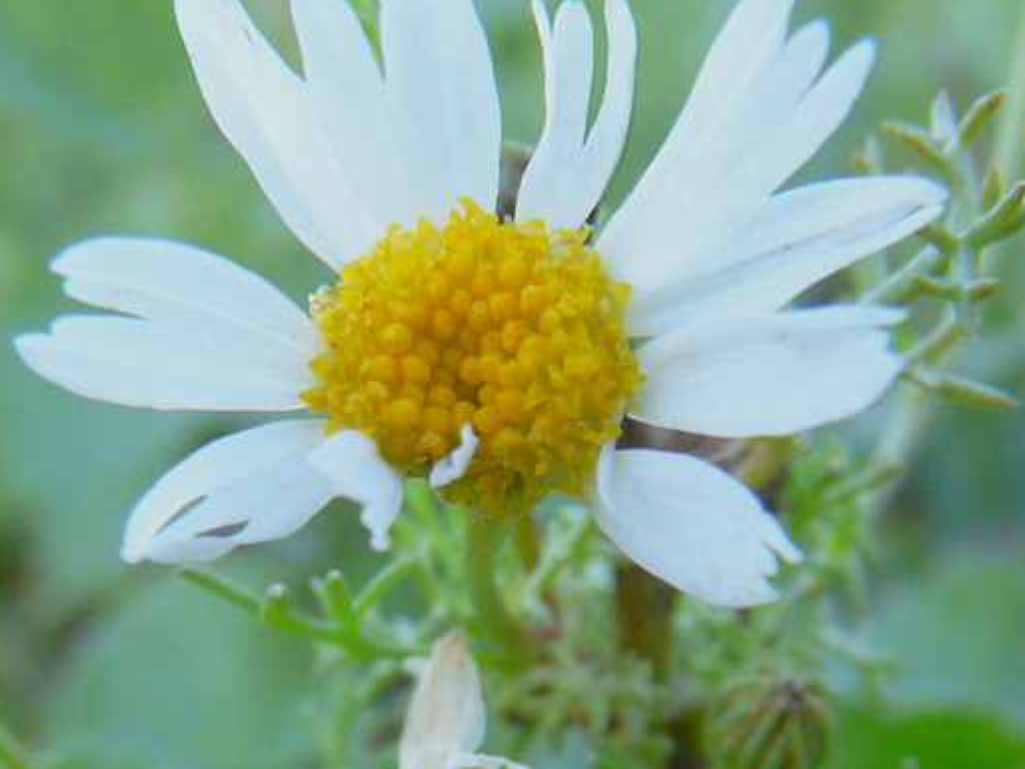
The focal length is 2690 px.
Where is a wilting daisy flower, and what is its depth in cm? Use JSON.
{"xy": [496, 288], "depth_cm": 7.9}
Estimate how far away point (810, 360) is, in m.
0.075
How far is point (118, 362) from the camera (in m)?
0.080
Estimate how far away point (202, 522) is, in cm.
7.9
